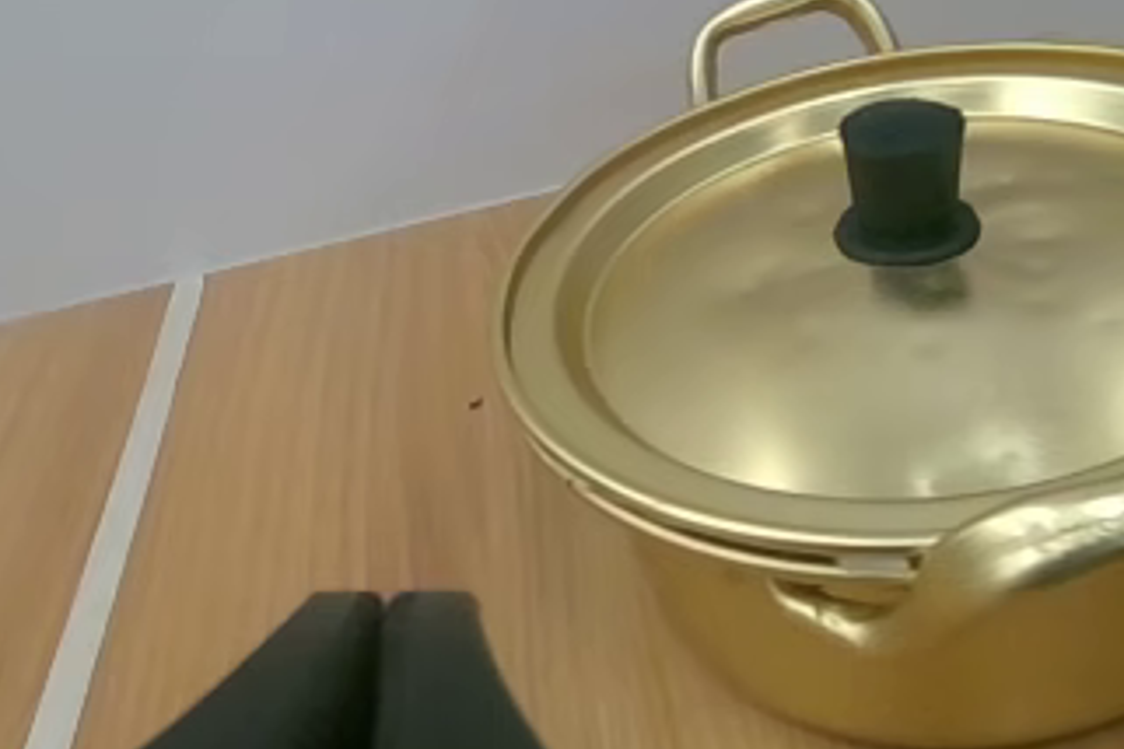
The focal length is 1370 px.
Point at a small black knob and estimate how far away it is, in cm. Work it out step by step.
Location: (901, 183)
Edges: (908, 99), (908, 264)
Span in pixels = 264 − 99 = 165 px
Real span ≈ 3.1 cm
Distance = focal length × real span ÷ span in pixels = 1370 × 3.1 ÷ 165 = 25.7 cm
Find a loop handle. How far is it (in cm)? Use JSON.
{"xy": [1104, 526], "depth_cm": 17.2}
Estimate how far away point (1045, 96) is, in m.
0.305
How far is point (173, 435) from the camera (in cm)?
40.7
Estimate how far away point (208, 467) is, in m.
0.389
